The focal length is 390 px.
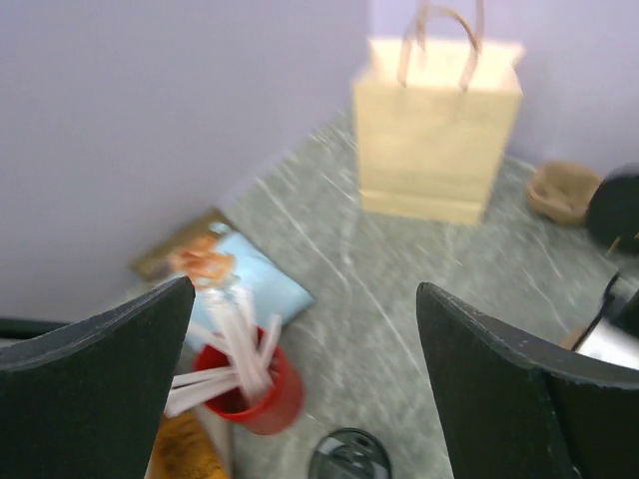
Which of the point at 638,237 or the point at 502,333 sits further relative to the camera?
the point at 638,237

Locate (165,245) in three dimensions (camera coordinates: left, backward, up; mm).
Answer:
(277, -706, -7)

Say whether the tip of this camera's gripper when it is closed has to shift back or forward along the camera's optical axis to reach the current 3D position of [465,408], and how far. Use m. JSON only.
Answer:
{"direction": "back", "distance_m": 0.050}

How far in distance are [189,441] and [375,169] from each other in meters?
0.473

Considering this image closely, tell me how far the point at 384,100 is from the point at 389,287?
0.293 metres

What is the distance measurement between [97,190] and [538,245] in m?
0.707

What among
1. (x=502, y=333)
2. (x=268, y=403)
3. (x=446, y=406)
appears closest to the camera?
(x=502, y=333)

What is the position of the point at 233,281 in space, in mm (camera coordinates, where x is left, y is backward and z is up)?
(141, -650, -66)

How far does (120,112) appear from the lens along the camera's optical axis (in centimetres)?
54.5

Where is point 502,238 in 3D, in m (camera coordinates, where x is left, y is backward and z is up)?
(-0.315, -0.665, 0.007)

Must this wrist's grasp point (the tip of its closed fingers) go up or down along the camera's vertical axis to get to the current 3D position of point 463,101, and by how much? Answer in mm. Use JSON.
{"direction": "up", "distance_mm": 196}

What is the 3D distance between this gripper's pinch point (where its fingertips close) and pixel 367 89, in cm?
43.0

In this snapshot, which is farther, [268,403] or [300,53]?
[300,53]

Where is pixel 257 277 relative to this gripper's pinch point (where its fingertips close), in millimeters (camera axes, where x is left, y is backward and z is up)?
(97, -509, -43)

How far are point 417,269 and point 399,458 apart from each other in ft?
0.933

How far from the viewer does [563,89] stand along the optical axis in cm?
64.9

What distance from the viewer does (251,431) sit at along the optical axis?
53.6 centimetres

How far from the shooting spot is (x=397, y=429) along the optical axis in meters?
0.525

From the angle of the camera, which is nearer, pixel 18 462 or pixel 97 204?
pixel 18 462

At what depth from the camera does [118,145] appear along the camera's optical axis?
0.569m

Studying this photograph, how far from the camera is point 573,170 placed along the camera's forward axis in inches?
25.45

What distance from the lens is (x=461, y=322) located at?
0.102 metres

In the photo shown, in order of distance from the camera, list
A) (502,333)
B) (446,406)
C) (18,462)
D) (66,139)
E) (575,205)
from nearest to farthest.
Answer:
(18,462) → (502,333) → (446,406) → (66,139) → (575,205)

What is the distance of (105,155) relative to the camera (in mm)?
562

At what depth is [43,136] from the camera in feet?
1.610

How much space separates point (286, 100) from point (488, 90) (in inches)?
16.31

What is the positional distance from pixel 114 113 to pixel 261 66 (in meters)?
0.265
